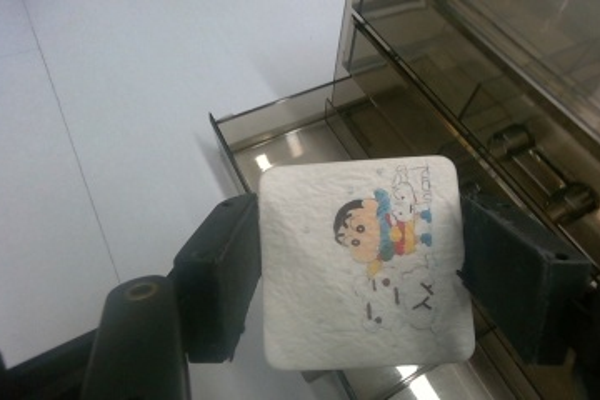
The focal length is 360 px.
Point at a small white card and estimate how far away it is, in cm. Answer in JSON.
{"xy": [367, 297], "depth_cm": 8.5}
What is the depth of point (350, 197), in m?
0.088
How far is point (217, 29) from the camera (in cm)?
26.0
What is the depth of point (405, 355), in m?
0.083
